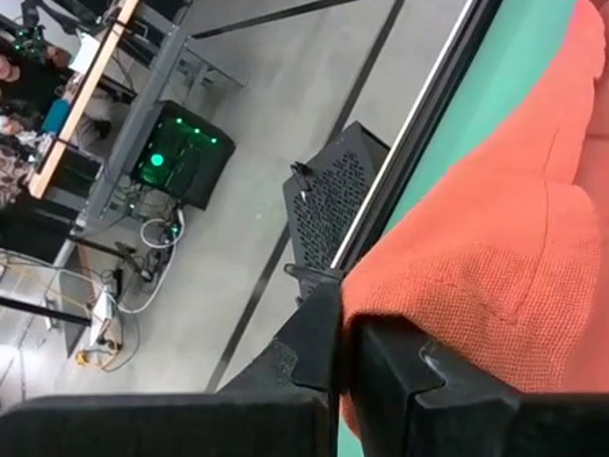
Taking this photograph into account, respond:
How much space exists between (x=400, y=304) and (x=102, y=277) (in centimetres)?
319.2

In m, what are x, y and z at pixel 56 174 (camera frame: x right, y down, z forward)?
(-1.357, -0.297, 2.370)

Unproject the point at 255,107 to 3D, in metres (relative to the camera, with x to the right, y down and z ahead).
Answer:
(-0.287, -0.709, 2.575)

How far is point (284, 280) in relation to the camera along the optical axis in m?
1.874

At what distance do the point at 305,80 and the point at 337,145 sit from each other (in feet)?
4.654

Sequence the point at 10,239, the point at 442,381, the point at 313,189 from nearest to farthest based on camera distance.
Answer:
the point at 442,381
the point at 313,189
the point at 10,239

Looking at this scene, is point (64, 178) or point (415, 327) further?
point (64, 178)

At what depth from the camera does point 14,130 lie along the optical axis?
100.65 inches

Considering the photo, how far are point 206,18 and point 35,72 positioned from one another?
5.460 feet

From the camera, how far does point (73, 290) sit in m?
3.016

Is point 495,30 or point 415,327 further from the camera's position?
point 495,30

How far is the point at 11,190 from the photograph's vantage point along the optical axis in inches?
98.80

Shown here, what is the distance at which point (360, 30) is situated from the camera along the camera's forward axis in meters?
2.066

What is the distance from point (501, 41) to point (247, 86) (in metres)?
2.520

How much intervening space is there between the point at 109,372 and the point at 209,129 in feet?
5.515

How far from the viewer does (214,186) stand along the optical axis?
2.608 m

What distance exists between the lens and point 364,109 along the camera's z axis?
1.857 meters

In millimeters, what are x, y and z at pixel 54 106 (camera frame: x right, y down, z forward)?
(-1336, -654, 2318)

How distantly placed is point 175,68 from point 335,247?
242.4 cm

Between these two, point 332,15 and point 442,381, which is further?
point 332,15

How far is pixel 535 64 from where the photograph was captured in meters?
0.377

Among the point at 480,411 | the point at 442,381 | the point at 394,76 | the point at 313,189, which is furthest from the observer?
the point at 394,76

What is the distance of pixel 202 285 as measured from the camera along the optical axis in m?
2.355
